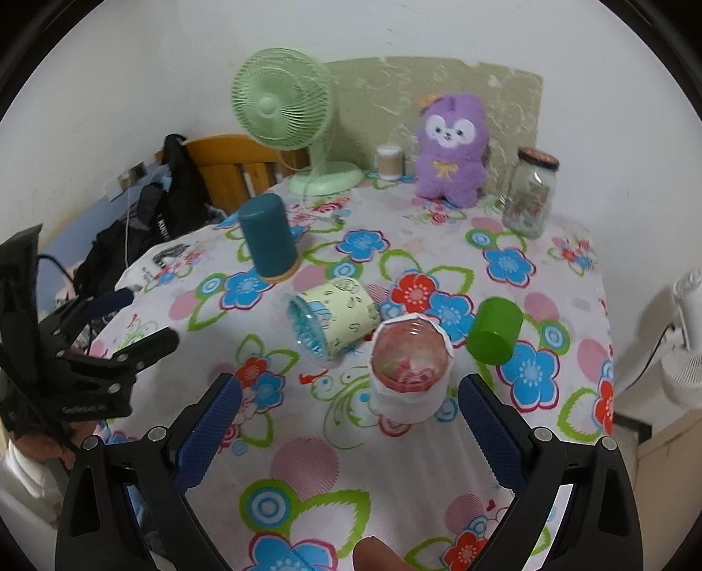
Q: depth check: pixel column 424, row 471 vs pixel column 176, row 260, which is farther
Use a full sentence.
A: Ranking pixel column 424, row 471 and pixel column 176, row 260 by depth, the farther comes out as pixel column 176, row 260.
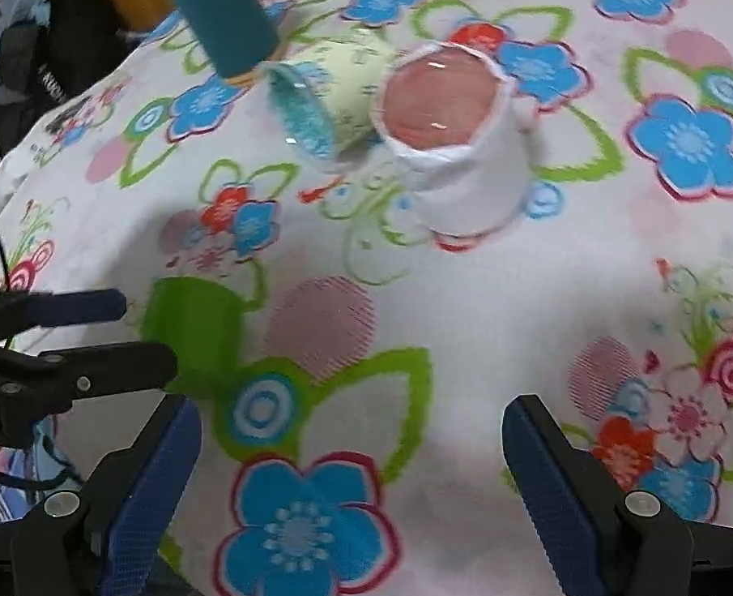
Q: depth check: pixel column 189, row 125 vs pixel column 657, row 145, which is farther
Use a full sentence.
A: Ranking pixel column 189, row 125 and pixel column 657, row 145 by depth, the farther comes out as pixel column 189, row 125.
